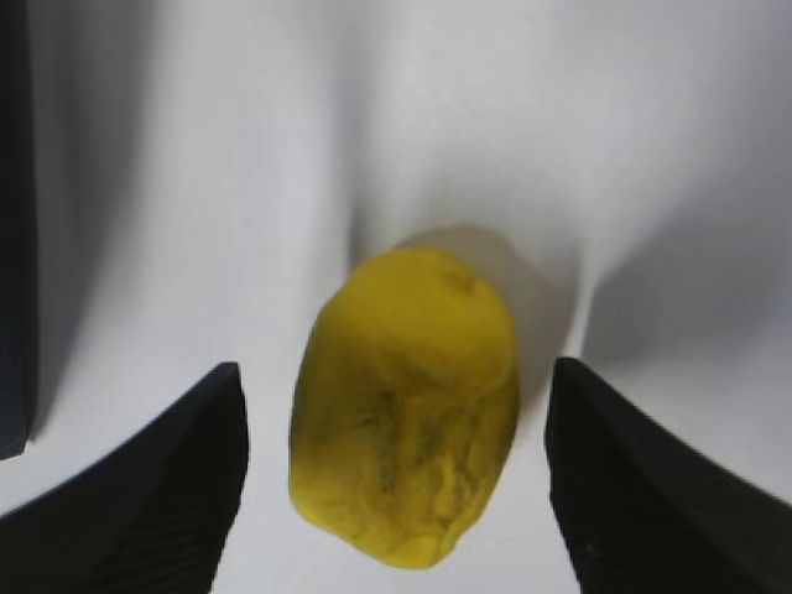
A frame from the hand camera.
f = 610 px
Check the distance from my fingertips to the yellow lemon at 408,390. Answer: 28 mm
